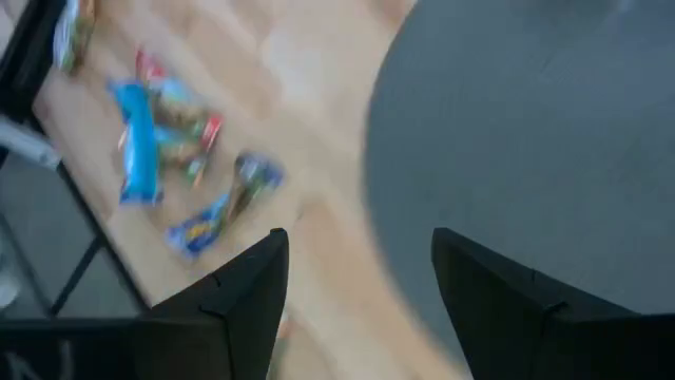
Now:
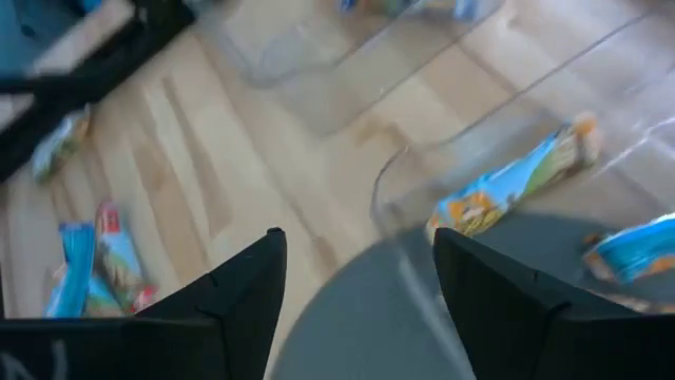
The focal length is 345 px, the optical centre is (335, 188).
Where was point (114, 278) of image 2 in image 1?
[176, 114]
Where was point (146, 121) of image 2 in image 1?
out of view
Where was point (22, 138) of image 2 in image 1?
[34, 39]
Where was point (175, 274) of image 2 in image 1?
[236, 101]
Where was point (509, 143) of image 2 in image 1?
out of view
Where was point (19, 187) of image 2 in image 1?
[53, 90]
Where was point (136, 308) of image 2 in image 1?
[207, 140]
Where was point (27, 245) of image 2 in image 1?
[83, 136]
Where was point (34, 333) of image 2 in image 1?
on the gripper
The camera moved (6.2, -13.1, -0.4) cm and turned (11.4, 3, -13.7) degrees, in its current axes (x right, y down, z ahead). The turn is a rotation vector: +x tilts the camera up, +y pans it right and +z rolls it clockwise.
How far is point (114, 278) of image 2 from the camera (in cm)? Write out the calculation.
Same point in image 1: (176, 114)
Lens distortion: small
With the camera's turn undone = (176, 114) rotated by (-11.4, -3, 13.7) degrees = (173, 145)
Parallax in y = 145 − 278 = -133 px
Pixels from centre = 145 − 188 = -43 px
Depth = (focal length × move down − pixels from centre × move ahead) ÷ parallax = (345 × (-13.1) − (-43) × (-0.4)) ÷ (-133) = (-4519.5 − 17.2) ÷ (-133) = -4536.7 ÷ (-133) = 34.1 cm
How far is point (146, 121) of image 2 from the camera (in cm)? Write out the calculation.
Same point in image 1: out of view, so can't triangulate
Depth ≈ 42.7 cm
